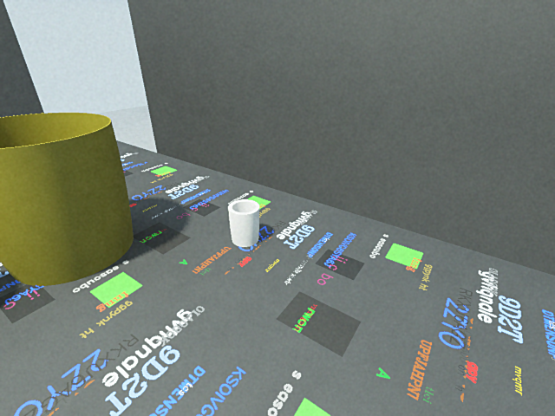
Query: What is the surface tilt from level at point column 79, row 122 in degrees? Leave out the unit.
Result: 90
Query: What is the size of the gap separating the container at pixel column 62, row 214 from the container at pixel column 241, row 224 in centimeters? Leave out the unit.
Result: 10.3
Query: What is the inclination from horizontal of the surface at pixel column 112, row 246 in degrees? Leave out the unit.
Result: 83
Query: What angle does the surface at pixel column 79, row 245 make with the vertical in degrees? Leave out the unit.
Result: 5
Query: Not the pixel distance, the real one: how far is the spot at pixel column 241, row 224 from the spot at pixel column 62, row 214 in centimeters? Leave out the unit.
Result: 15.3
